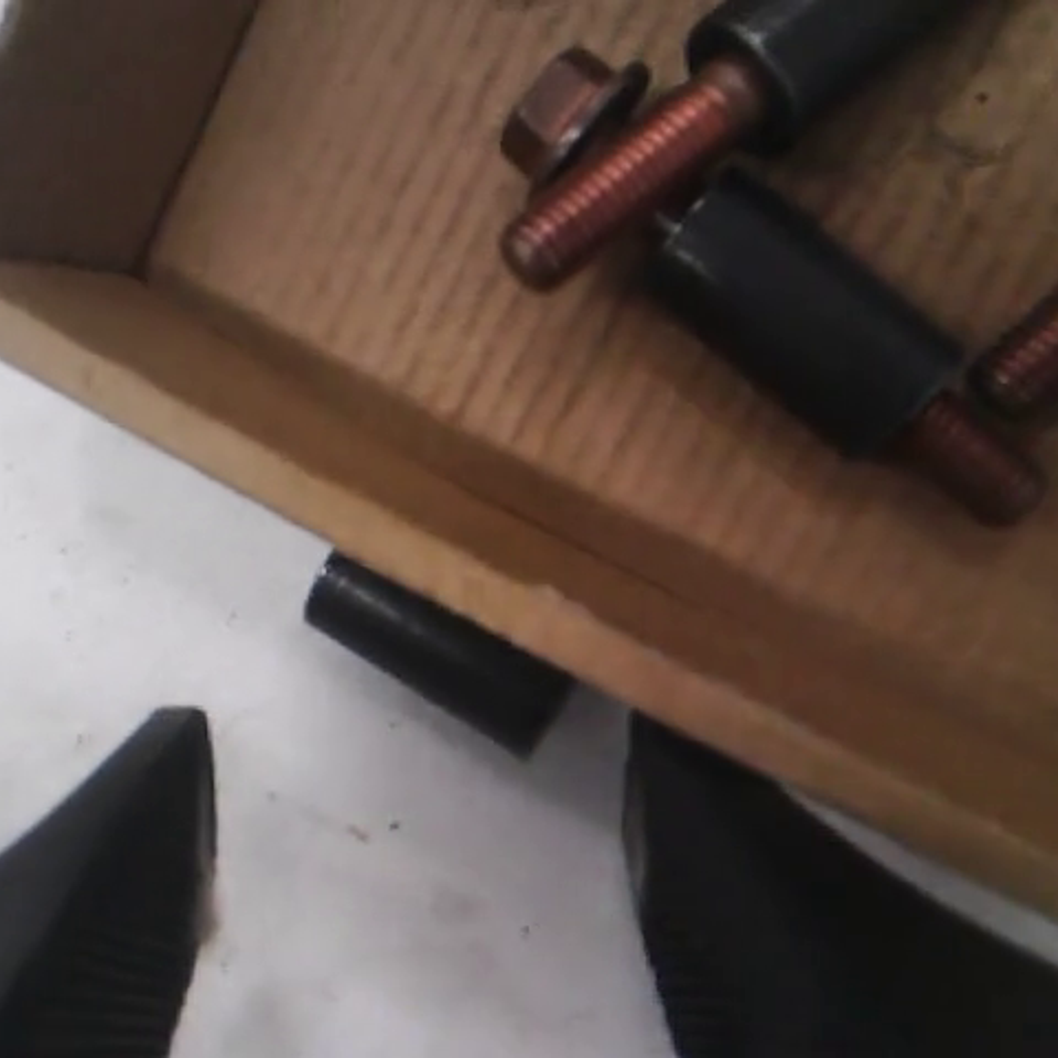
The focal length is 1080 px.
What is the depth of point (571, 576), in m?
0.120
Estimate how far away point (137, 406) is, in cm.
11.2
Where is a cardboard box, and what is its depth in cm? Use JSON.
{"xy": [446, 516], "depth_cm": 12.0}
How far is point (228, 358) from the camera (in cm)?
13.9
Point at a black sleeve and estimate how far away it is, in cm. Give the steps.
Pixel: (437, 649)
Opposite edges: (317, 573), (552, 721)
Span in the image = √((552 - 317)² + (721 - 573)²) = 278 px
Actual span ≈ 3.4 cm
Distance from the camera = focal length × actual span / span in the image = 1080 × 3.4 / 278 = 13.2 cm
